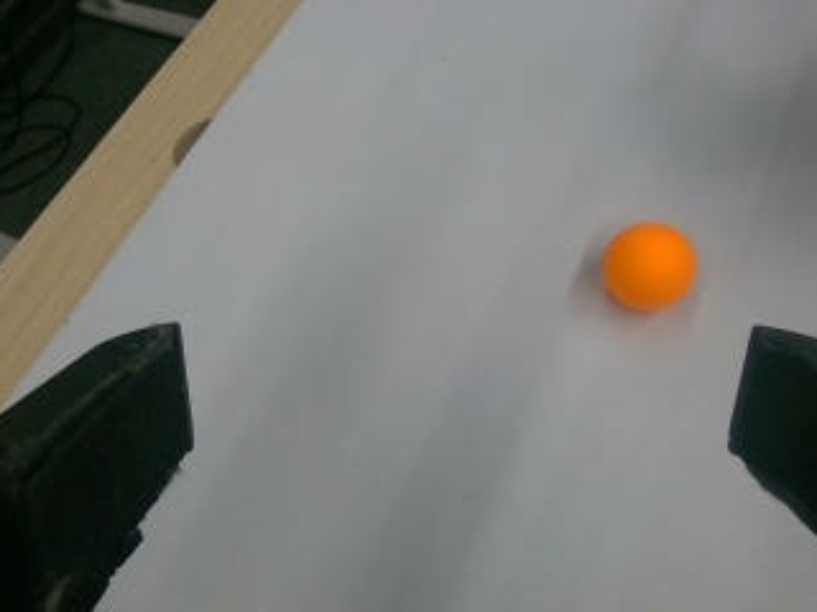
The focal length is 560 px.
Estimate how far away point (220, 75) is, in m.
0.41
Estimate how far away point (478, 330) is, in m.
0.28
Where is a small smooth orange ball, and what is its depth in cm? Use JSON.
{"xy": [649, 258], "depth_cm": 23.9}
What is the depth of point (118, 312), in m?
0.31
